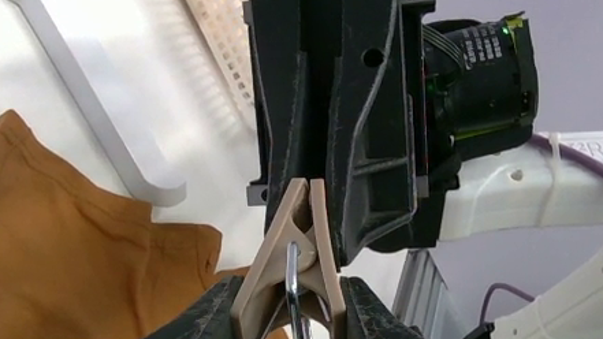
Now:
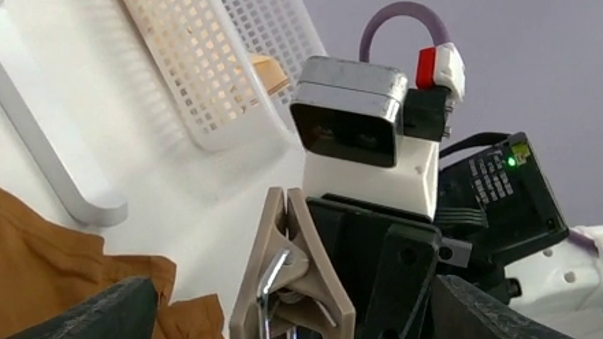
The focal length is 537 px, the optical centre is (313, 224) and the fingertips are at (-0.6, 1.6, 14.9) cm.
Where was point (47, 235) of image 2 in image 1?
[97, 201]
